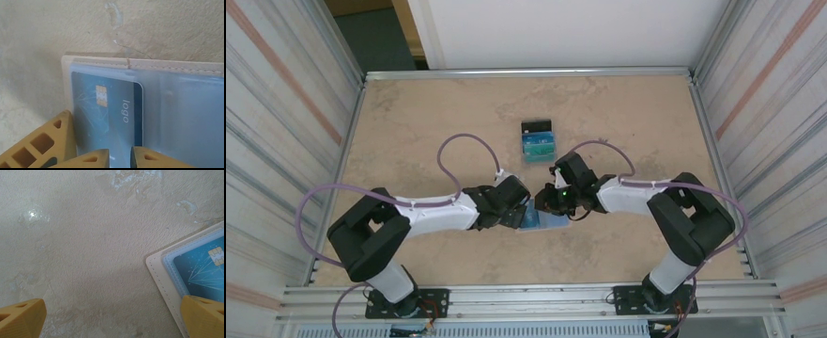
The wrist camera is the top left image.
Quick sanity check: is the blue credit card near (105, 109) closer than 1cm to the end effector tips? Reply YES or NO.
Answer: NO
